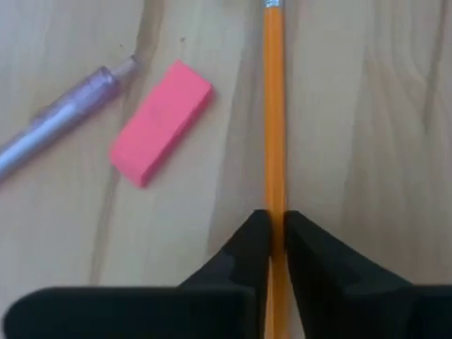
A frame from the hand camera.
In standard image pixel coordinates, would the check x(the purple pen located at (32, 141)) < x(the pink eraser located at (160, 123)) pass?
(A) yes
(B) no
(A)
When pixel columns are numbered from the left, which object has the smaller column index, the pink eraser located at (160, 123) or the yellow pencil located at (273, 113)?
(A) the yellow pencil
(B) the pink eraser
(B)
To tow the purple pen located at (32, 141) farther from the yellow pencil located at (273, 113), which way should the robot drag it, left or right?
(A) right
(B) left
(B)
